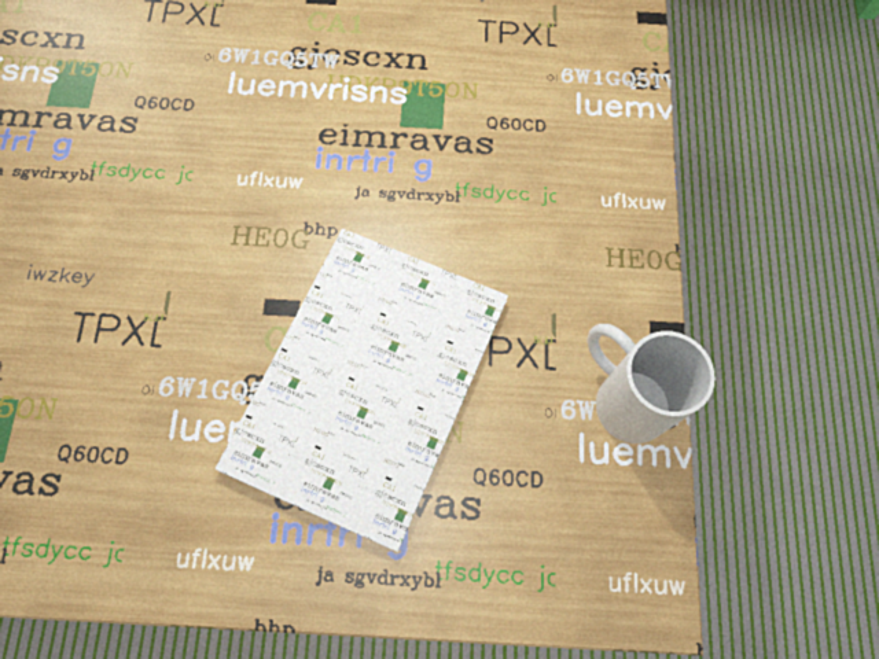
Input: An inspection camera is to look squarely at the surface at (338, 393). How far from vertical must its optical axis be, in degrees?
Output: 0
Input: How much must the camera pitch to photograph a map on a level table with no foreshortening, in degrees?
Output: 19
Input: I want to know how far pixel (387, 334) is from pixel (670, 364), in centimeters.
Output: 24.6
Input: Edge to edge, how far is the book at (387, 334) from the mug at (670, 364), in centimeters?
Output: 8.5
